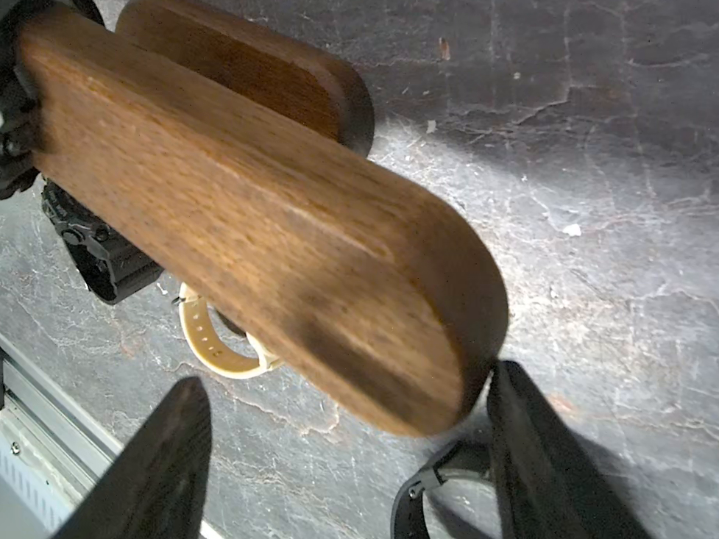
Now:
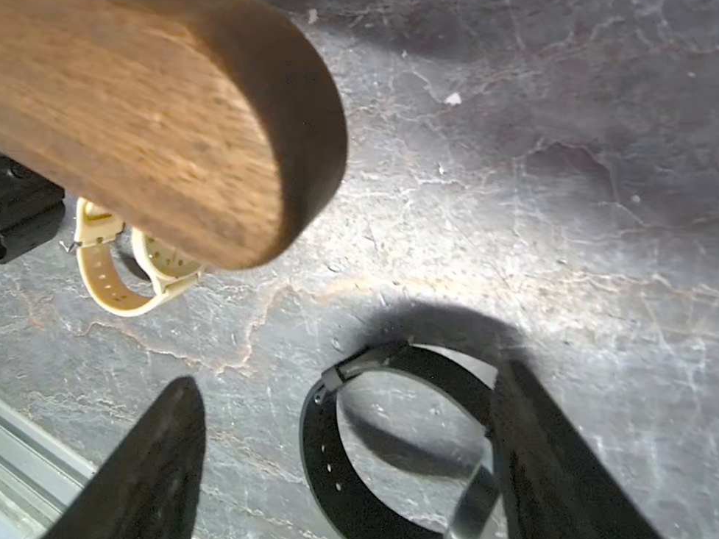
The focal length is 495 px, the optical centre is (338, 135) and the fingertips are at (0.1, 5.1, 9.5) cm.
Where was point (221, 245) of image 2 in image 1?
[384, 413]
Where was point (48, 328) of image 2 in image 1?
[138, 358]
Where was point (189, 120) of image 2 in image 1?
[374, 316]
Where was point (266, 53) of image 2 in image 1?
[456, 274]
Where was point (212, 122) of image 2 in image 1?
[399, 326]
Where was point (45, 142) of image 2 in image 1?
[211, 275]
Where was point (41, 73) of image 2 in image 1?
[223, 229]
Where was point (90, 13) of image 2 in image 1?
[286, 205]
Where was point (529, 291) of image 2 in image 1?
[637, 426]
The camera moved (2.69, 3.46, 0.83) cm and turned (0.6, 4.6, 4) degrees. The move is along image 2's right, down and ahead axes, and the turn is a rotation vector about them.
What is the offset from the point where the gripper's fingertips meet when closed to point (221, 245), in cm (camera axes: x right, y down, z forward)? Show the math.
Same point in image 1: (384, 413)
Lens distortion: small
With the camera's turn undone = (384, 413) rotated by (-0.6, -4.6, -4) degrees = (364, 416)
Shift in y = 416 - 245 = 171 px
Pixels from centre = 416 - 135 = 281 px
Depth = (focal length × move down - pixels from centre × move ahead) / shift = (495 × 3.46 - 281 × 0.83) / 171 = (1712.7 - 233.23) / 171 = 1479.47 / 171 = 8.7 cm
Right of the camera = (x - centre x) × depth / focal length = (221 - 338) × 8.7 / 495 = -2.1 cm
Down from the camera = (y - centre y) × depth / focal length = (245 - 135) × 8.7 / 495 = 1.9 cm
From the fingertips = (right, down, depth) - fingertips = (-2.1, 1.9, 8.7) - (0.1, 5.1, 9.5) = (-2.2, -3.2, -0.8) cm
Is that point where the fingertips would close? no
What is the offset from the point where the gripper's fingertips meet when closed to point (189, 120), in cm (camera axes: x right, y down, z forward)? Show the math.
Same point in image 1: (374, 316)
Lens distortion: small
With the camera's turn undone = (374, 316) rotated by (-0.6, -4.6, -4) degrees = (347, 320)
Shift in y = 320 - 120 = 200 px
Pixels from centre = 320 - 135 = 185 px
Depth = (focal length × move down - pixels from centre × move ahead) / shift = (495 × 3.46 - 185 × 0.83) / 200 = (1712.7 - 153.55) / 200 = 1559.15 / 200 = 7.8 cm
Right of the camera = (x - centre x) × depth / focal length = (189 - 338) × 7.8 / 495 = -2.3 cm
Down from the camera = (y - centre y) × depth / focal length = (120 - 135) × 7.8 / 495 = -0.2 cm
From the fingertips = (right, down, depth) - fingertips = (-2.3, -0.2, 7.8) - (0.1, 5.1, 9.5) = (-2.4, -5.3, -1.7) cm
Is that point where the fingertips would close? no
